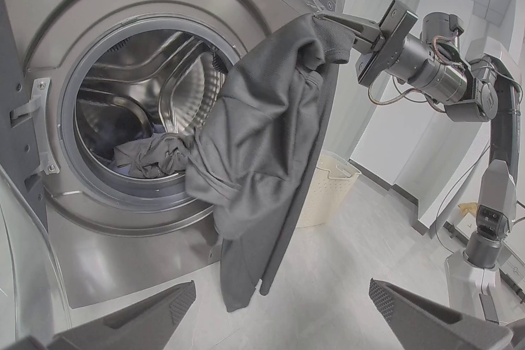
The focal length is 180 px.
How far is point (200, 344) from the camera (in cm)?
36.8
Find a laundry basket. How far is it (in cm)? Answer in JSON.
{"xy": [334, 178], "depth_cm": 81.3}
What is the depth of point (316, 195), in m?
0.83
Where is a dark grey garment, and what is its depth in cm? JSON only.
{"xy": [158, 156], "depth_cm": 33.1}
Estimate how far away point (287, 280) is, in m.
0.65
